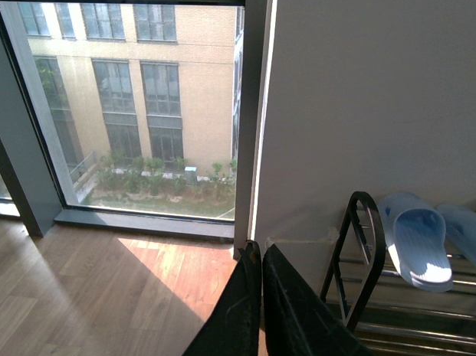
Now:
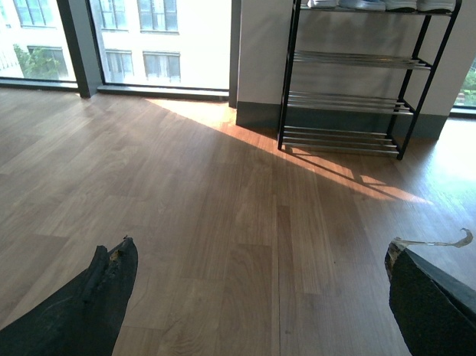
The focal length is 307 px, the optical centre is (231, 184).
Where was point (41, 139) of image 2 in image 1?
hidden
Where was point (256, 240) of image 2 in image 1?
hidden
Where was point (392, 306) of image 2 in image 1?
on the gripper
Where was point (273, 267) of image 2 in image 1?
hidden
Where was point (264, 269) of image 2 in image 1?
hidden
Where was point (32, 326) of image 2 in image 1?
on the gripper
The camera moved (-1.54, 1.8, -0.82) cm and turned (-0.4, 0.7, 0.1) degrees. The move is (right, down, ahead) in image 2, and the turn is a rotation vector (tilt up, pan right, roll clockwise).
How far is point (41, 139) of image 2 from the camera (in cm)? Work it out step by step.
Same point in image 1: hidden, so can't triangulate
Depth by eye ≈ 134.5 cm
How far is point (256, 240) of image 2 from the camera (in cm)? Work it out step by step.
Same point in image 1: hidden, so can't triangulate
Depth by eye ≈ 81.6 cm
